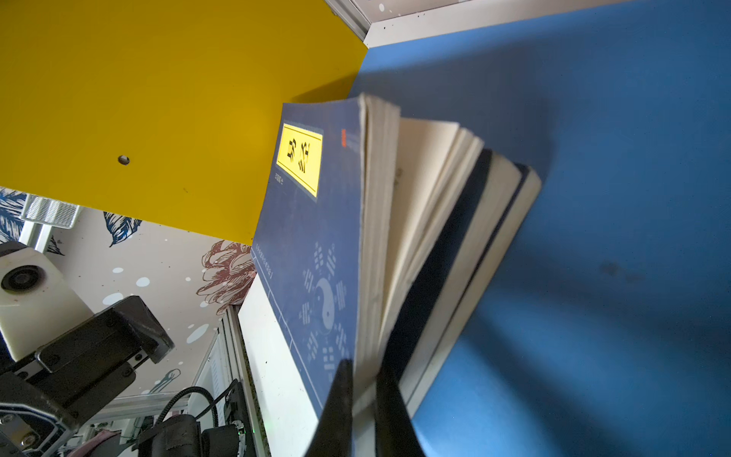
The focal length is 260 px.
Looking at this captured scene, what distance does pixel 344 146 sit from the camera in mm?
109

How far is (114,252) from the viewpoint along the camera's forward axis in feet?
1.715

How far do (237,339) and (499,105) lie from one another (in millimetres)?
682

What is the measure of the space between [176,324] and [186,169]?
63.4cm

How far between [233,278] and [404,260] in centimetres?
71.2

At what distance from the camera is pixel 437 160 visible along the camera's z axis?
0.075 metres

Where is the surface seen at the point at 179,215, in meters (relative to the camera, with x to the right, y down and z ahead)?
(-0.144, -0.007, 0.200)

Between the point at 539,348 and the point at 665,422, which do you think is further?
the point at 539,348

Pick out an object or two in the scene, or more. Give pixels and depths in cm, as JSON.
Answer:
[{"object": "top navy book", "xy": [312, 221], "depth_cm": 13.6}]

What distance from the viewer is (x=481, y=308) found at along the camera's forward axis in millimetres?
110

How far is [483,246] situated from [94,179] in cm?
23.3

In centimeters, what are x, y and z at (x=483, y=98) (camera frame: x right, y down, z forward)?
(6.3, -6.2, 13.5)

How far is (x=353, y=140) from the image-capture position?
10.2 cm

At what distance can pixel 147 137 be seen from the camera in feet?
0.568

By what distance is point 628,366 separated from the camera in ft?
0.252

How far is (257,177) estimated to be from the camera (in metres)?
0.222

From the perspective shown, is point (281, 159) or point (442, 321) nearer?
point (442, 321)

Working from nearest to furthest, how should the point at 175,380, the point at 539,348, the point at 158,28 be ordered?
the point at 539,348 → the point at 158,28 → the point at 175,380
